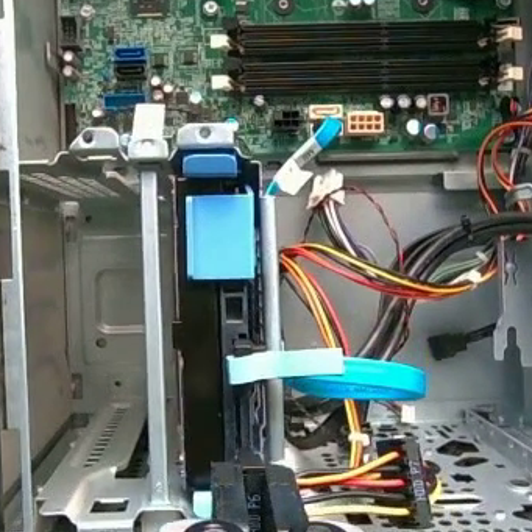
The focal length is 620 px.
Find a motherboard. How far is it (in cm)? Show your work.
Location: (259, 2)
Opposite edges: (61, 16), (512, 16)
Size in pixels = 512 - 61 = 451 px
Real size: about 24.0 cm
Depth = focal length * real size / size in pixels = 620 * 24.0 / 451 = 33.0 cm
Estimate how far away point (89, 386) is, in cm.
34.6
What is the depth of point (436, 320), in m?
0.349
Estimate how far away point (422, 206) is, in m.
0.345
